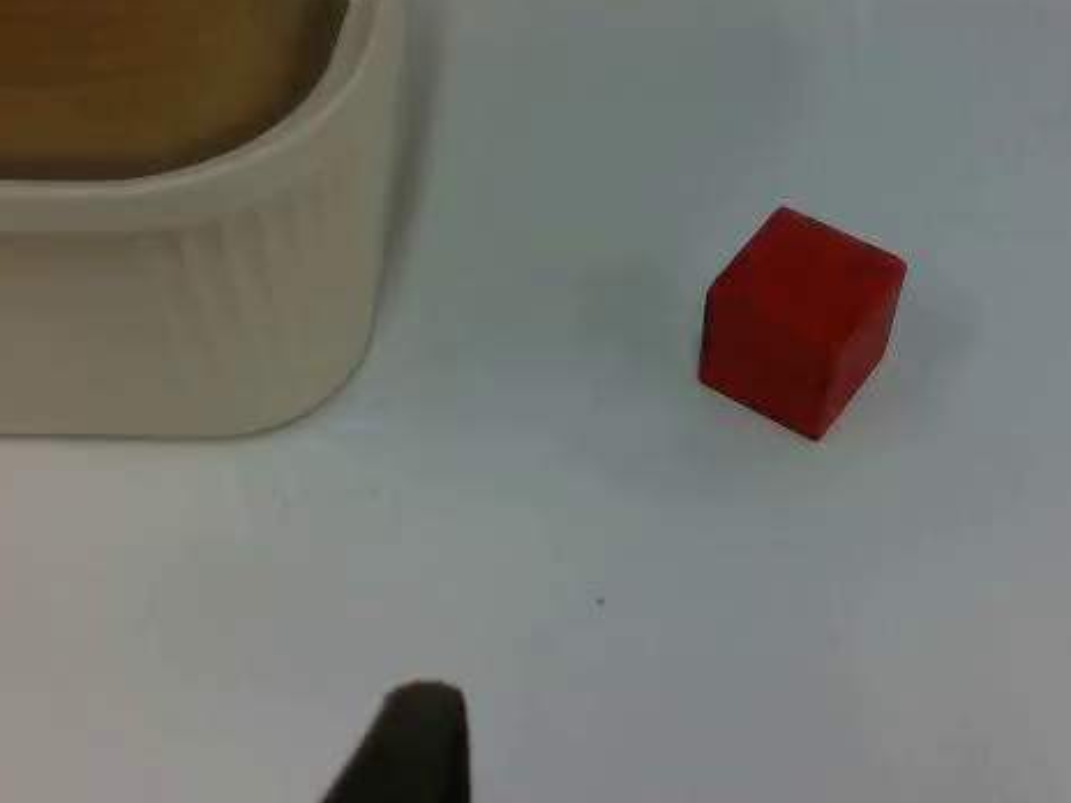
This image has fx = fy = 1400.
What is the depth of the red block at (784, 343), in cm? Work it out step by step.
Real span ~ 6.7 cm
Opposite edges: (752, 408), (841, 231)
Span in the image = sqrt((841 - 752)**2 + (408 - 231)**2) = 198 px
Depth = focal length * real span / span in the image = 1400 * 6.7 / 198 = 47.4 cm
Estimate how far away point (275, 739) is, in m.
0.421
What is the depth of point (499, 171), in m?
0.582
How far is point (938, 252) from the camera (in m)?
0.542
